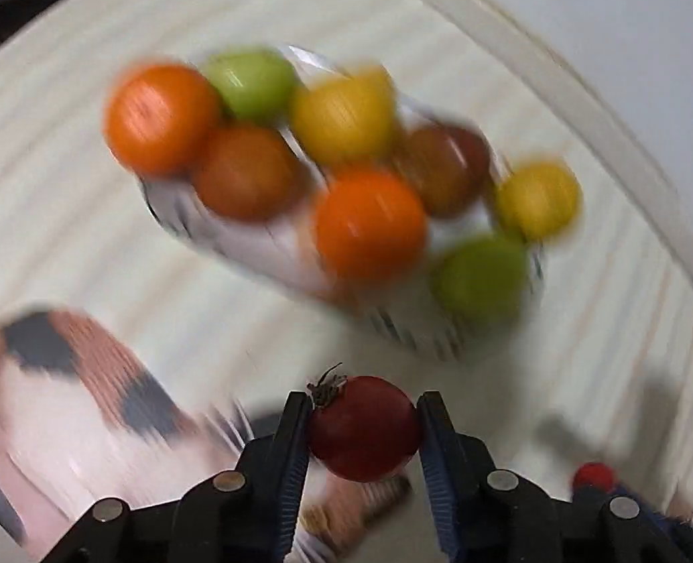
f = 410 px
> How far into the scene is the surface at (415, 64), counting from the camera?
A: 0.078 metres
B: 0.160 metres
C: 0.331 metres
C: 0.331 metres
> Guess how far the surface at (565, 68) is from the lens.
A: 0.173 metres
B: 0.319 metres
B: 0.319 metres
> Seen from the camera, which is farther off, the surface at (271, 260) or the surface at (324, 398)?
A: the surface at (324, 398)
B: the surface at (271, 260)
B: the surface at (271, 260)
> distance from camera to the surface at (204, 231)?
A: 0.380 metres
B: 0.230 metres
B: 0.230 metres
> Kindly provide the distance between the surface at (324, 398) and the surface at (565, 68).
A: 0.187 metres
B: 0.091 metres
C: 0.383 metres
C: 0.383 metres
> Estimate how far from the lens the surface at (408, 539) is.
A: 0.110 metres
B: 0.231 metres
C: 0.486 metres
B: 0.231 metres
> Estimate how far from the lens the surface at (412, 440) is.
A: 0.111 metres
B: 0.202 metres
A: 0.111 metres
